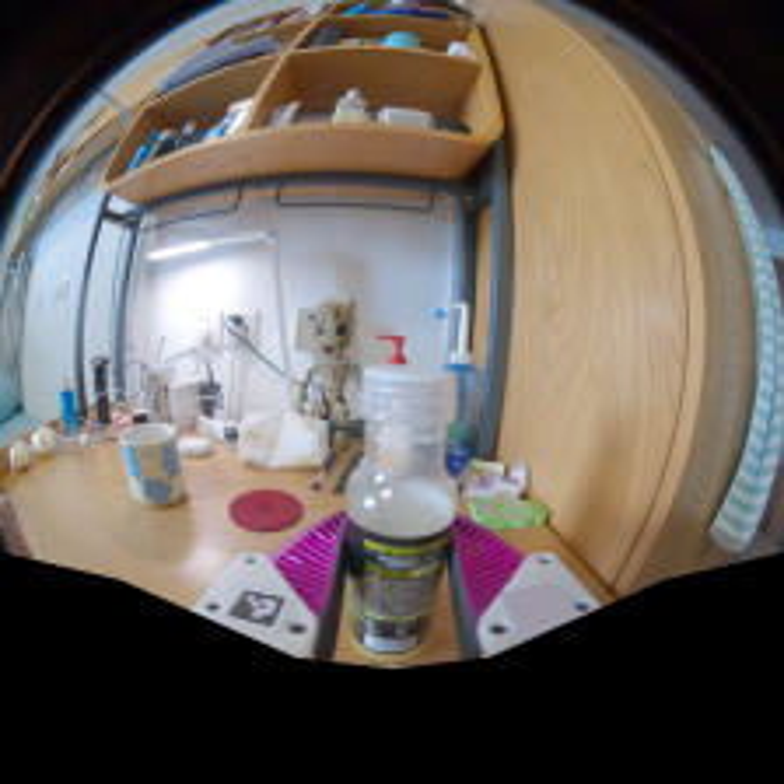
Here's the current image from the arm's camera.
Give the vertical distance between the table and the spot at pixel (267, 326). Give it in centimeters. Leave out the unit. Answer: 21.2
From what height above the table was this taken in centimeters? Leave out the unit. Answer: 19.8
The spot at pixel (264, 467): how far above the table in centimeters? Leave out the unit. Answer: 0.0
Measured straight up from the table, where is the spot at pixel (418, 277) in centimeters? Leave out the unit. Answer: 33.3
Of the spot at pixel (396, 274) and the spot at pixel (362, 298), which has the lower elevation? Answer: spot at pixel (362, 298)
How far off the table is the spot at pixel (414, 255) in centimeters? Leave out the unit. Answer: 38.2
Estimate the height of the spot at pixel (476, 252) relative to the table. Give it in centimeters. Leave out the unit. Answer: 39.4
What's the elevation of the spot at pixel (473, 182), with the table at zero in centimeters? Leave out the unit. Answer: 52.2
